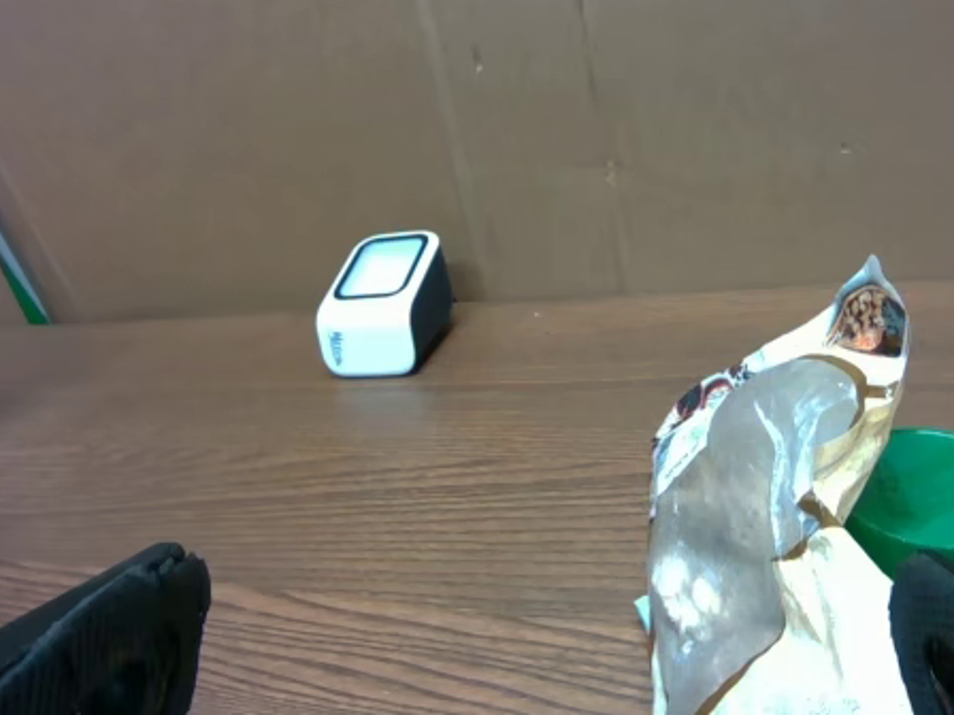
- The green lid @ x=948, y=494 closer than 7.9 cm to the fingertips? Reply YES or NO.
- NO.
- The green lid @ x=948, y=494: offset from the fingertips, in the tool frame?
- Right 13.2 cm, down 7.9 cm, forward 12.1 cm.
